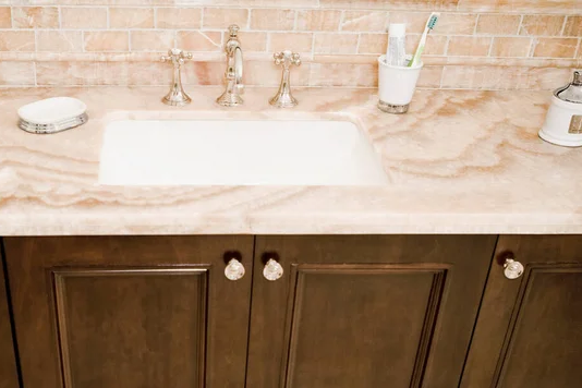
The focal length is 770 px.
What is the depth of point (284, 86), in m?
1.70
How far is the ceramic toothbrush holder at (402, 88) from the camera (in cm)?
168.0
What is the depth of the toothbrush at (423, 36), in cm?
166.1
